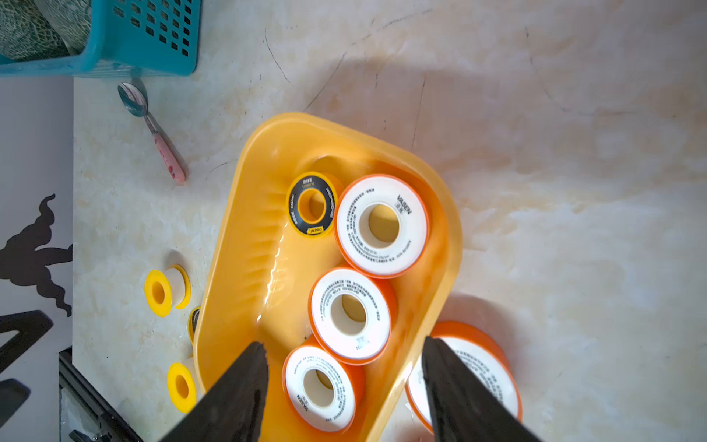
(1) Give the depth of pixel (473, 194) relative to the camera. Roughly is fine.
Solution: 18 centimeters.
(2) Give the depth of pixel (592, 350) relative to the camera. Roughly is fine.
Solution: 15 centimeters.
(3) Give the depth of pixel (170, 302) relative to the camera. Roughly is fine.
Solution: 31 centimeters.
